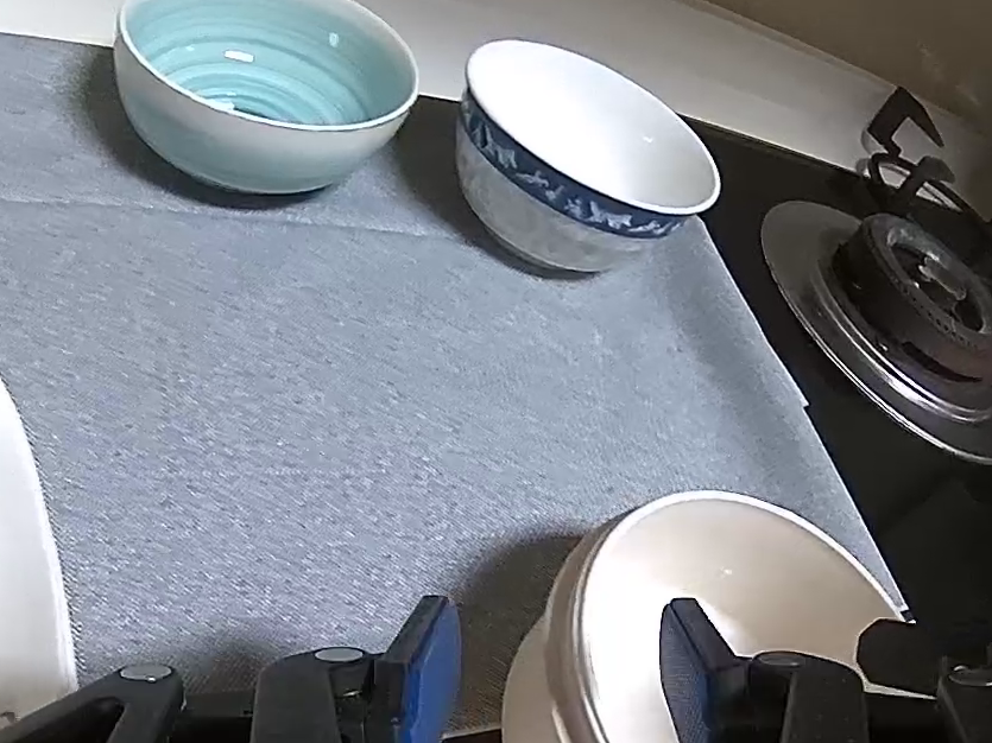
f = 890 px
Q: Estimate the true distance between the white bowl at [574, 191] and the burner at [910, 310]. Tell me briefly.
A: I'd say 22.3cm.
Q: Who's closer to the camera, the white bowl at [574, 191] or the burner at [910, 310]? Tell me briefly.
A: It looks like the white bowl is nearer.
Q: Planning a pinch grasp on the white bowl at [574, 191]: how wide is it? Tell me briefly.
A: roughly 9.6cm
